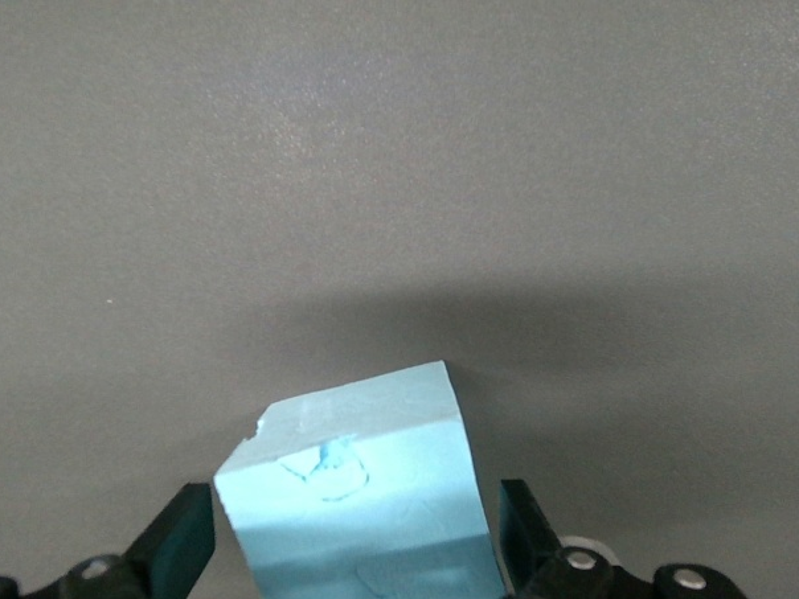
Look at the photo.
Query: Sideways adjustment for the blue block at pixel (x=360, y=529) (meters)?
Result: right 0.003
